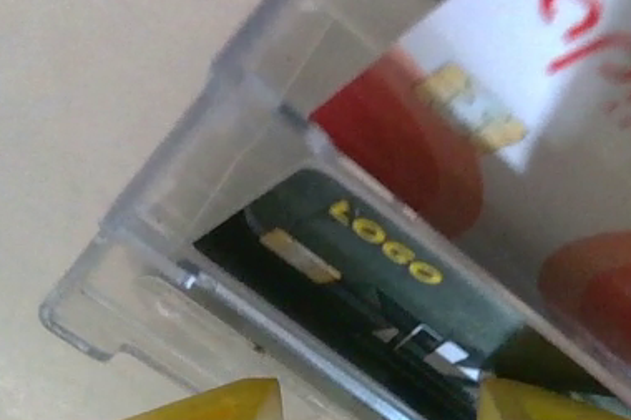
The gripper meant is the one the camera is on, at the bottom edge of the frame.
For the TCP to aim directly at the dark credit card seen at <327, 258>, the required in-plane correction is 0 in left and 1 in up.
